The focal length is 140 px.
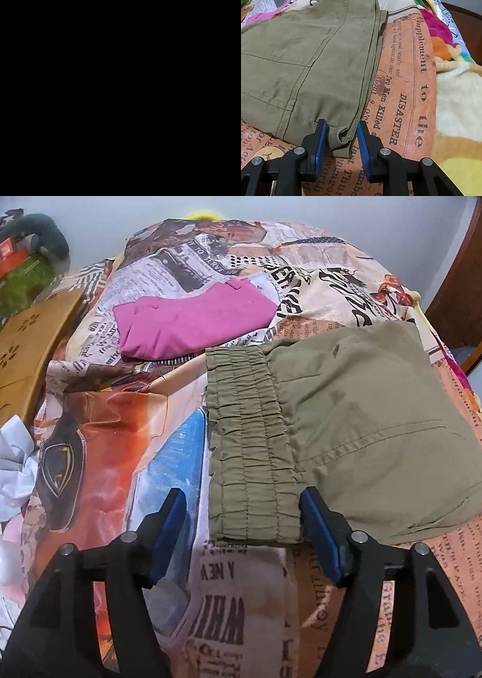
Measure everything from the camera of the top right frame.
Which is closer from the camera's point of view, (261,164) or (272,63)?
(261,164)

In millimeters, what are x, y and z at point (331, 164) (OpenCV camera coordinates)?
(-22, 54, 102)

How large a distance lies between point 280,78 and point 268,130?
63 millimetres

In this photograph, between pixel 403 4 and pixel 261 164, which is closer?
pixel 261 164

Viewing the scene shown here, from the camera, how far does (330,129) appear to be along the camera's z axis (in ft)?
0.382

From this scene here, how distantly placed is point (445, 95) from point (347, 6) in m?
0.246

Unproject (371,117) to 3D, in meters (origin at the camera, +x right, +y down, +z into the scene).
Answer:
(0.011, 0.020, 0.146)

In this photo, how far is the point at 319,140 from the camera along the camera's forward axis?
8.4 centimetres

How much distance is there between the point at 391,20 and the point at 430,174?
29.5 centimetres

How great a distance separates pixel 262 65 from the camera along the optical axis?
0.142 metres

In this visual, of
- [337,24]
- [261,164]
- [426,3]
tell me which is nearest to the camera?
[261,164]

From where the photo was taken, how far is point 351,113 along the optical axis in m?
0.135

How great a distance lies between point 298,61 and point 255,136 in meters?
0.104

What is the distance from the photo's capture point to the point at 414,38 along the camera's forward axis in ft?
0.753

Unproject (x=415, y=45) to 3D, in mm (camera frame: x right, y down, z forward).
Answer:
(97, -90, 220)

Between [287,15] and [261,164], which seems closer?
[261,164]

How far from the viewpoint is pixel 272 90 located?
0.125 meters

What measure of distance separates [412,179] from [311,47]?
188mm

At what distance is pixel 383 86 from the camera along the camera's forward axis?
171 mm

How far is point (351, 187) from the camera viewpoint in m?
0.096

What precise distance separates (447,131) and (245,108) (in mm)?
223

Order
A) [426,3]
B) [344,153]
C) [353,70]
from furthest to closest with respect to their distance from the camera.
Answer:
[426,3], [353,70], [344,153]

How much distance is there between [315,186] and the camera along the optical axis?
0.285 ft
